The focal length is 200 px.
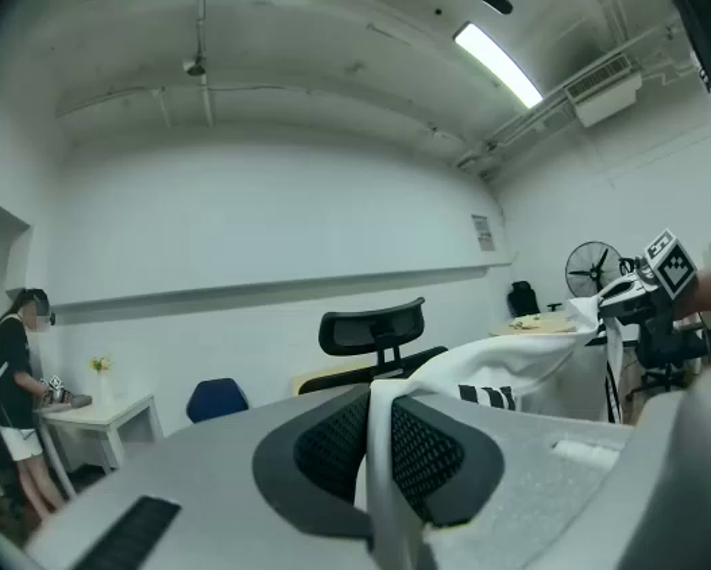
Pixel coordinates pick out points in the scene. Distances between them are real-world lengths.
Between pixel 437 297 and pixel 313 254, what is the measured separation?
1441 millimetres

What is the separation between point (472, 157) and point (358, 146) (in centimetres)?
178.8

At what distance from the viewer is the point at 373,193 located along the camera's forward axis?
199.1cm

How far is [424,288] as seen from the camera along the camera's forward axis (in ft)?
7.04

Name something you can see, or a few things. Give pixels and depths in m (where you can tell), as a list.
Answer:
- cloth (386,473)
- chair (371,334): 0.587 m

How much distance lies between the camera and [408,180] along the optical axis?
87.02 inches

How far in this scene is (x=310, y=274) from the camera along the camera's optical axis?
1.65 meters

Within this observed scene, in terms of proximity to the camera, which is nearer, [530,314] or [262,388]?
[262,388]

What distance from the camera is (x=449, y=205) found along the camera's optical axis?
2.42 m

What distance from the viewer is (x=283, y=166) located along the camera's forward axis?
5.544 ft

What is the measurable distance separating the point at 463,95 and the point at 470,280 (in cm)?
231.8

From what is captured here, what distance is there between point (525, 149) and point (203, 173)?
4.24m

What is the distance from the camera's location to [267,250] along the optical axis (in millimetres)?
1551

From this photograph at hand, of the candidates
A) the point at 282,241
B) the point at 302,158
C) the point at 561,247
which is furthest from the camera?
the point at 561,247

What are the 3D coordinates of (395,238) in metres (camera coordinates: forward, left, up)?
(2.008, -0.409, 0.476)

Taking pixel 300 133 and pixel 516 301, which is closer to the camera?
pixel 300 133

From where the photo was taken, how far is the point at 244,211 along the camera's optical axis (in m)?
1.52

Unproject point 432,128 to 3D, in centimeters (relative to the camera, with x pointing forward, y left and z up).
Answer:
(186.2, -84.4, 178.3)
